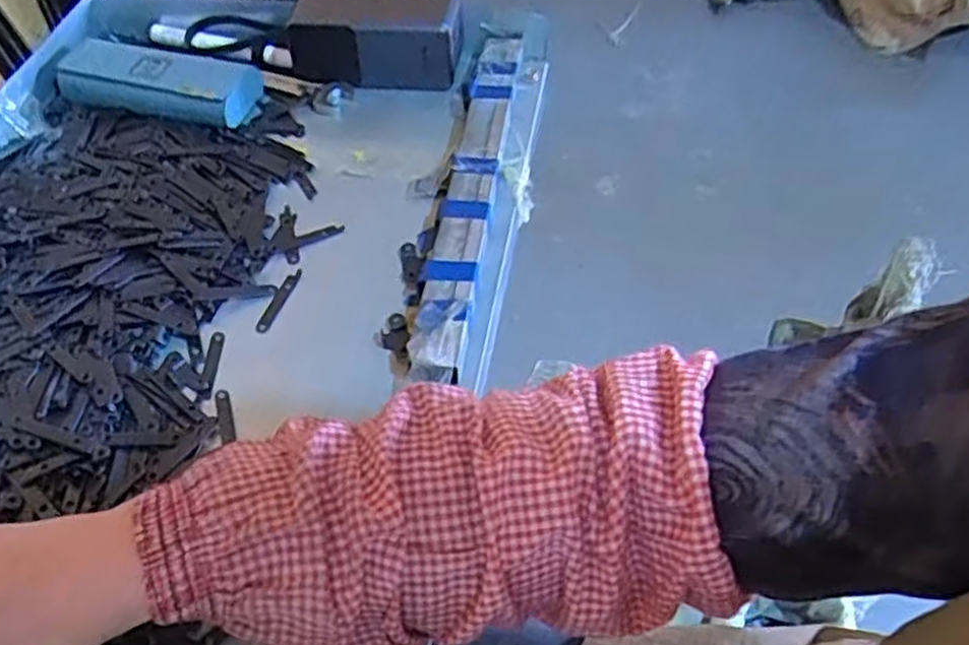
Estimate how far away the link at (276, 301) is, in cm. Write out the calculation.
Edge pixels: (298, 268), (258, 333)
Real size ≈ 4.8 cm
Apparent size = √((298 − 258)² + (333 − 268)²) = 76 px
Focal length ≈ 780 px
Distance = focal length × real size ÷ apparent size = 780 × 4.8 ÷ 76 = 49.3 cm
